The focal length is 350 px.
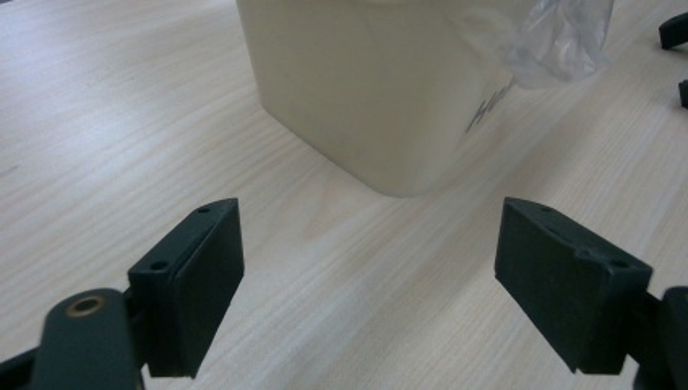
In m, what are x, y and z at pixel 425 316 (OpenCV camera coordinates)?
(0.039, 0.057, 0.167)

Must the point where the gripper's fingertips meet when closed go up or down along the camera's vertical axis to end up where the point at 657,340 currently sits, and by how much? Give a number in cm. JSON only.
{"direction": "down", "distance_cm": 1.7}

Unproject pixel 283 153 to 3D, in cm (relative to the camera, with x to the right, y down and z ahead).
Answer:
(-3.8, -2.6, 22.2)

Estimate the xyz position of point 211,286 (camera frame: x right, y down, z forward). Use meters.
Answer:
(-0.030, 0.021, 0.080)

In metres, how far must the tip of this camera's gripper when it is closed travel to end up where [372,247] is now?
0.08

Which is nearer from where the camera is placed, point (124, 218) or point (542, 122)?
point (124, 218)

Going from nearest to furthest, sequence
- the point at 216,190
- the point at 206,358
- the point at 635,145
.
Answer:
the point at 206,358 < the point at 216,190 < the point at 635,145

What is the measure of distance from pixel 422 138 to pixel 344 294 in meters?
0.08

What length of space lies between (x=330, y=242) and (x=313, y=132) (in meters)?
0.07

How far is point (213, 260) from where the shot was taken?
3.19 inches

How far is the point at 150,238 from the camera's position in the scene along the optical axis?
7.23 inches

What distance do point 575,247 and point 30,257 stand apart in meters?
0.23

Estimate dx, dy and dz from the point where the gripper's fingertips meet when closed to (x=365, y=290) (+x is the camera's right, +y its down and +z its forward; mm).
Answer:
(1, 39, 60)

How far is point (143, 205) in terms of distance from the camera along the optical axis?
0.19m

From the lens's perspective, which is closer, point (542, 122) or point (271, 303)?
point (271, 303)

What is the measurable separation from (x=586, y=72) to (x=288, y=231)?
160mm

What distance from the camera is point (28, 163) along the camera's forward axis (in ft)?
0.68

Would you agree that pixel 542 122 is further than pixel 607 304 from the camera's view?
Yes

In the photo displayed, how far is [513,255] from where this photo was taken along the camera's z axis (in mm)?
91

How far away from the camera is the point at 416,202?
20.5 cm

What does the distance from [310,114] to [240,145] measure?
0.175 ft

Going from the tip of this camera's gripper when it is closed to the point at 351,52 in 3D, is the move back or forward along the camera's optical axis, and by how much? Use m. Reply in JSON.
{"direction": "forward", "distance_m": 0.036}

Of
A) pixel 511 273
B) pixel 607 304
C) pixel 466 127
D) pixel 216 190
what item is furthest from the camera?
pixel 216 190

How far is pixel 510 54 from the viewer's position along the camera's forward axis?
0.426ft

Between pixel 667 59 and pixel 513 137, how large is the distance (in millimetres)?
199

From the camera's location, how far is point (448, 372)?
153 millimetres

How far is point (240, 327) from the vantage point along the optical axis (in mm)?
160
